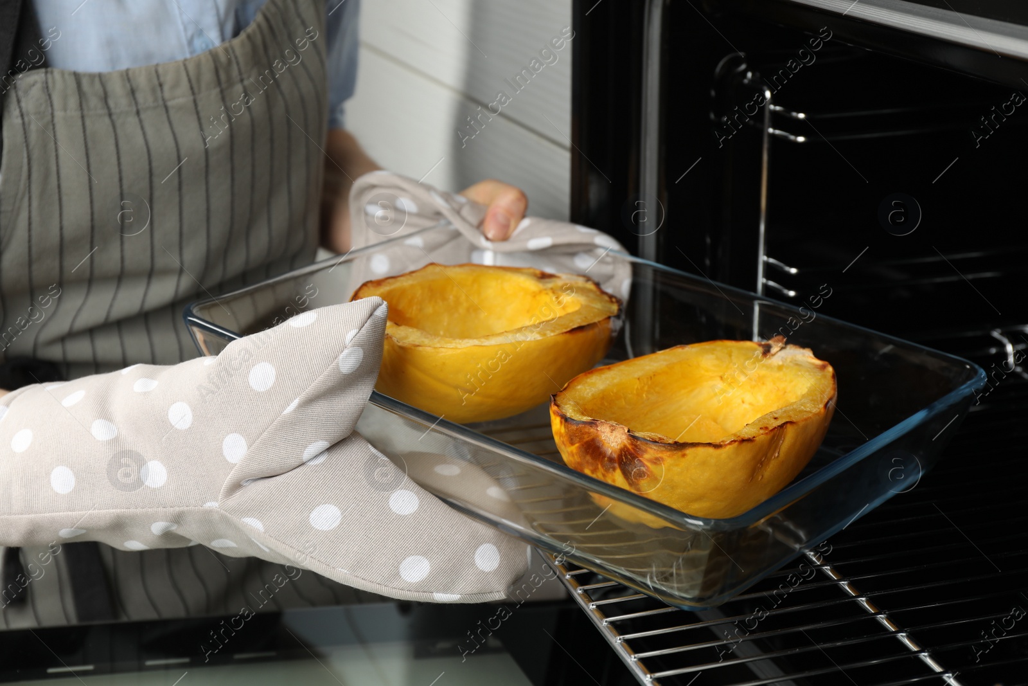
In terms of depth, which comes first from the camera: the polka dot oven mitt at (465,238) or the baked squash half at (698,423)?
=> baked squash half
